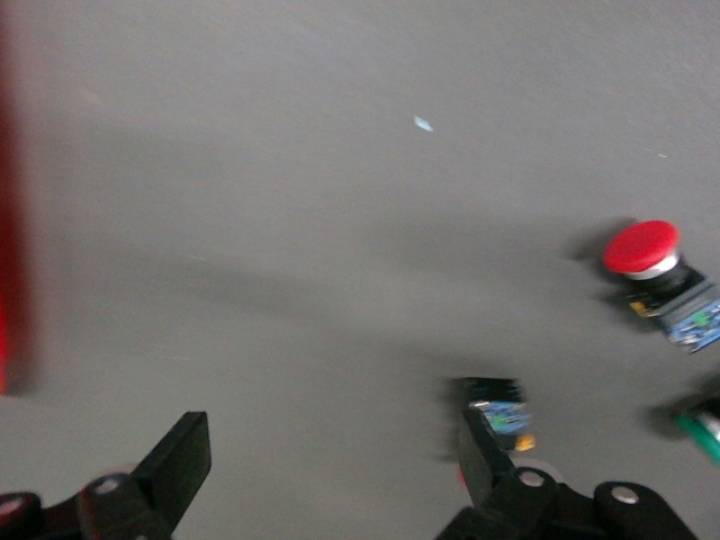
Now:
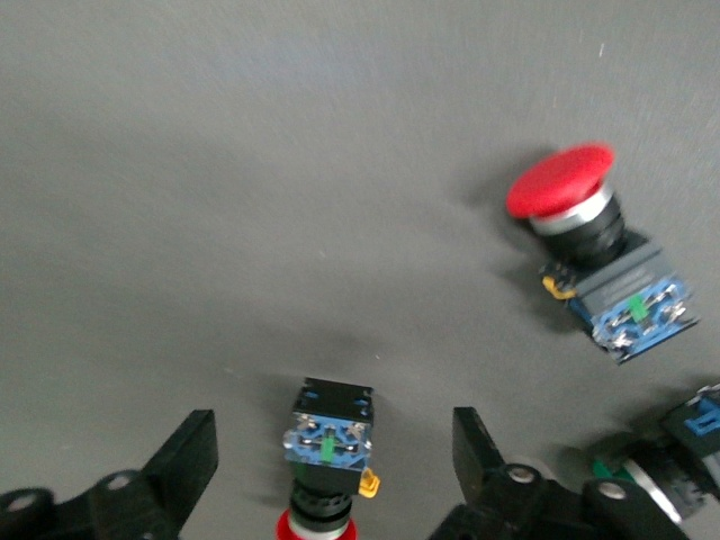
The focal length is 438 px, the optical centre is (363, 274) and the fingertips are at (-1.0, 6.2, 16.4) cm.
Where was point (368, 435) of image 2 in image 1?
[526, 410]
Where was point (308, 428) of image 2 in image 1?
[485, 410]
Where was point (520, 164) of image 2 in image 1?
[610, 230]
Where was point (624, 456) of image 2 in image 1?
[700, 409]
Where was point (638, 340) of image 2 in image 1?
[702, 338]
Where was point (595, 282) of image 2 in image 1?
[671, 306]
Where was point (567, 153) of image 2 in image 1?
[646, 227]
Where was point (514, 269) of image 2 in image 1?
[609, 295]
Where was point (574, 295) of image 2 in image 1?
[657, 315]
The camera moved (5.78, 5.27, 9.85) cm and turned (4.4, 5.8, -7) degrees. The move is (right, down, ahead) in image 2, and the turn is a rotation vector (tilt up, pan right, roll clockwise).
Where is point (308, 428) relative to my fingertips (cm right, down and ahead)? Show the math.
In image 1: (485, 410)
Lens distortion: small
With the camera's turn undone = (485, 410) rotated by (-4.4, -5.8, 7) degrees = (422, 456)
Shift in x = 422 - 308 = 114 px
Pixels from centre = 422 - 363 = 59 px
Depth = (focal length * move right - pixels from centre * move ahead) / shift = (438 * 5.78 - 59 * 9.85) / 114 = (2531.64 - 581.15) / 114 = 1950.49 / 114 = 17.1 cm
Right of the camera = (x - centre x) * depth / focal length = (308 - 363) * 17.1 / 438 = -2.1 cm
Down from the camera = (y - centre y) * depth / focal length = (428 - 274) * 17.1 / 438 = 6.0 cm
From the fingertips = (right, down, depth) - fingertips = (-2.1, 6.0, 17.1) - (-1.0, 6.2, 16.4) = (-1.1, -0.2, 0.7) cm
Between the fingers? maybe
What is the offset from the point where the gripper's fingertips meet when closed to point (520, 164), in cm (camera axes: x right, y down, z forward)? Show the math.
In image 1: (610, 230)
Lens distortion: small
With the camera's turn undone = (610, 230) rotated by (-4.4, -5.8, 7) degrees = (555, 291)
Shift in y = 291 - 164 = 127 px
Pixels from centre = 291 - 274 = 17 px
Depth = (focal length * move down - pixels from centre * move ahead) / shift = (438 * 5.27 - 17 * 9.85) / 127 = (2308.26 - 167.45) / 127 = 2140.81 / 127 = 16.9 cm
Right of the camera = (x - centre x) * depth / focal length = (520 - 363) * 16.9 / 438 = 6.1 cm
Down from the camera = (y - centre y) * depth / focal length = (164 - 274) * 16.9 / 438 = -4.2 cm
From the fingertips = (right, down, depth) - fingertips = (6.1, -4.2, 16.9) - (-1.0, 6.2, 16.4) = (7.1, -10.4, 0.5) cm
Between the fingers? no
